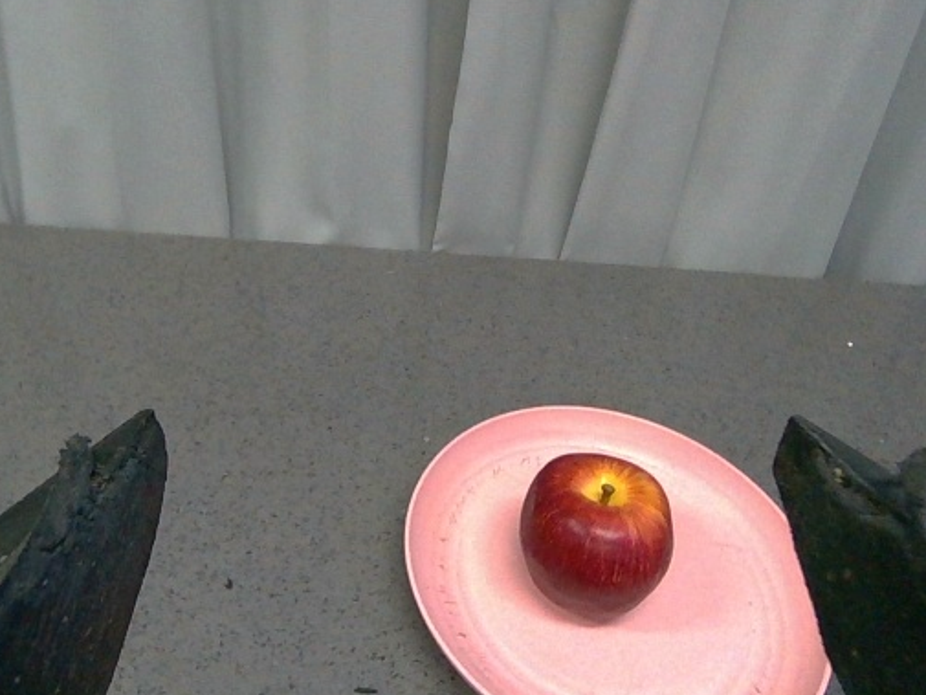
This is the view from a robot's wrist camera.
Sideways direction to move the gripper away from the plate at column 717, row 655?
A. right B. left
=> B.
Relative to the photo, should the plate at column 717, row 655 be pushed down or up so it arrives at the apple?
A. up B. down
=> A.
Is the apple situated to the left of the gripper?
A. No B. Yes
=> A.
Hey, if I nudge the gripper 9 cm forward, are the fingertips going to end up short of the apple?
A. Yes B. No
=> A.
